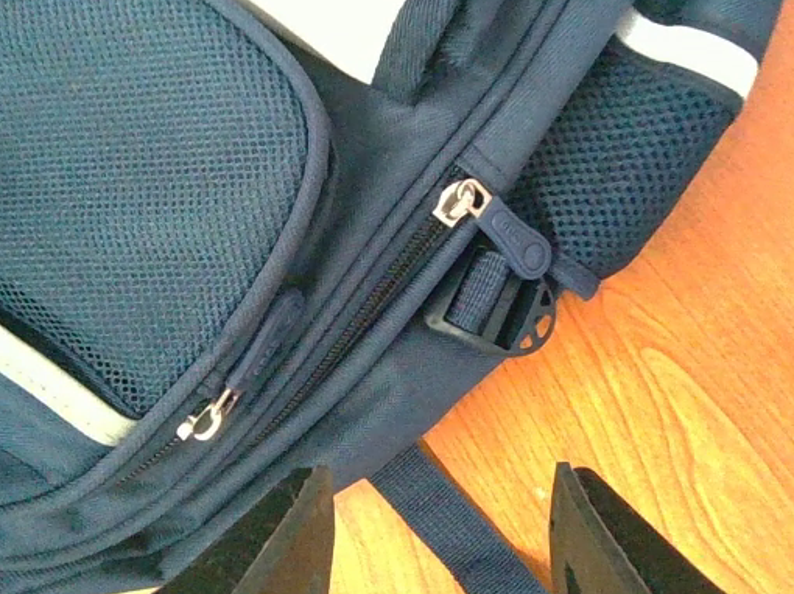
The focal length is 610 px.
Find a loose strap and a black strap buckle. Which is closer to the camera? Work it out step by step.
Loose strap: at (464, 541), depth ≈ 22.8 cm
Black strap buckle: at (498, 305), depth ≈ 18.6 cm
Comparison: 18.6 < 22.8
Closer to the camera: black strap buckle
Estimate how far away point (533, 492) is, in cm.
23.1
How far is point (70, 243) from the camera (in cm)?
15.1
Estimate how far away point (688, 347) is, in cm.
23.2
